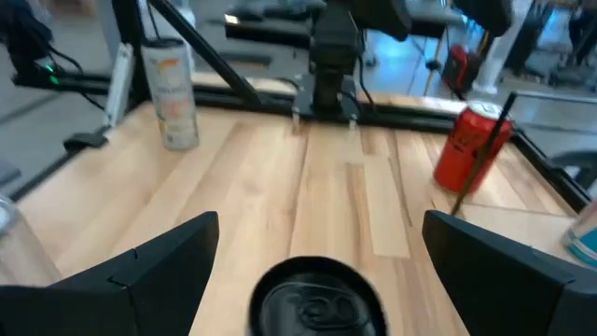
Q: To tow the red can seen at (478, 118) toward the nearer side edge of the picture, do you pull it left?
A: No.
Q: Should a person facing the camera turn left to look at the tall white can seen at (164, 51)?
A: No.
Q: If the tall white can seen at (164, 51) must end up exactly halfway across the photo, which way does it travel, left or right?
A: Right.
